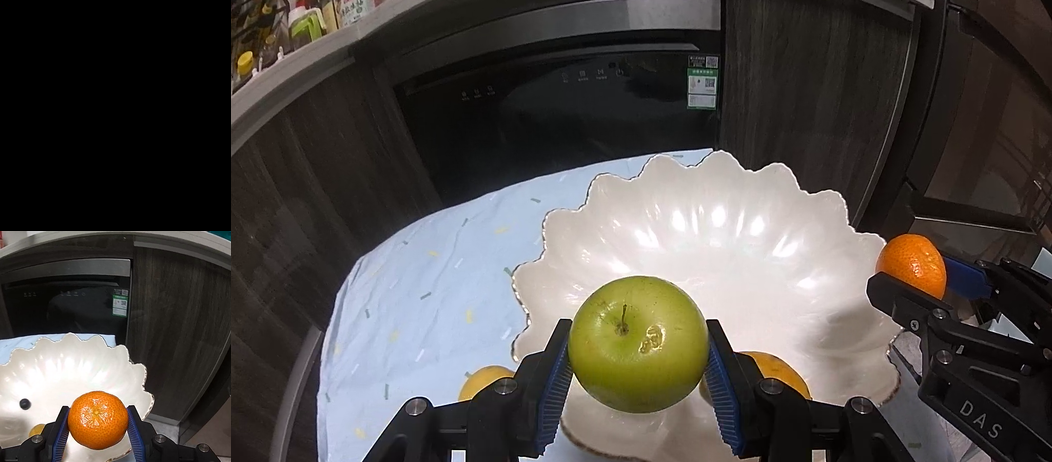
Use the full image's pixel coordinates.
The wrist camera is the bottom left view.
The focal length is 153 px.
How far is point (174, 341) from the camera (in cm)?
41.6
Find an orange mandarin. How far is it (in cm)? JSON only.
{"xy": [97, 419], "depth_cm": 9.4}
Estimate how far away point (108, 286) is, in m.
0.390
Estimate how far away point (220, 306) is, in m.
0.282
